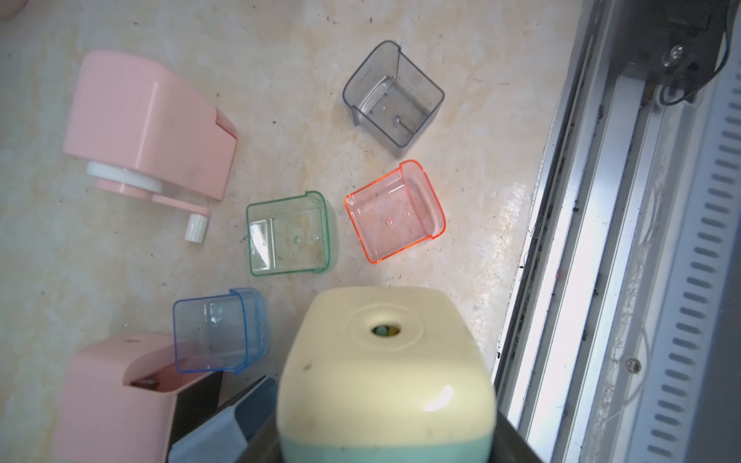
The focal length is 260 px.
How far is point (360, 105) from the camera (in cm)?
21.2
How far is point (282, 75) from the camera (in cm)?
21.9
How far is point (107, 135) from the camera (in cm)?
14.2
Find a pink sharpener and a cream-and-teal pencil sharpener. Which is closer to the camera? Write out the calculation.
Pink sharpener: at (153, 139), depth ≈ 15.0 cm
Cream-and-teal pencil sharpener: at (387, 391), depth ≈ 5.4 cm
Compare the depths: 5.4 < 15.0
Closer: cream-and-teal pencil sharpener
